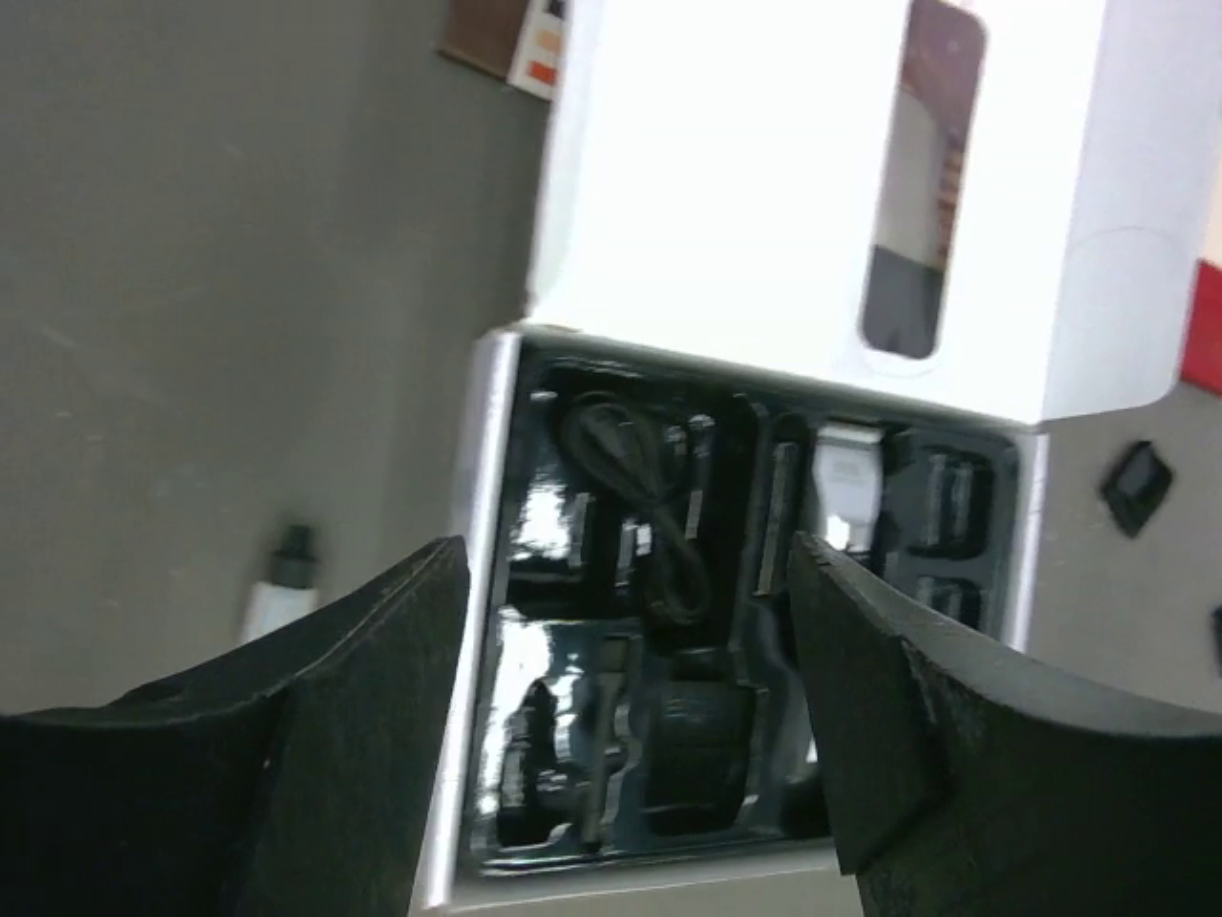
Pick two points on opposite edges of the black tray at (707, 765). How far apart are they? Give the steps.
True size ≈ 19.6 cm
Opposite edges: (715, 849), (774, 381)
Size in the image = √((774 − 715)² + (849 − 381)²) = 472 px
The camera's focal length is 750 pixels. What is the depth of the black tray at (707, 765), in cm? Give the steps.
Depth = focal length × true size ÷ size in the image = 750 × 19.6 ÷ 472 = 31.1 cm
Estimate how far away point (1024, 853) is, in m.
0.063
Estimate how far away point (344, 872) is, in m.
0.086
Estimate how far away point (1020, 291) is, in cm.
34.8
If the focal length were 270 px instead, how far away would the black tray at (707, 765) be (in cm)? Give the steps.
Depth = focal length × true size ÷ size in the image = 270 × 19.6 ÷ 472 = 11.2 cm
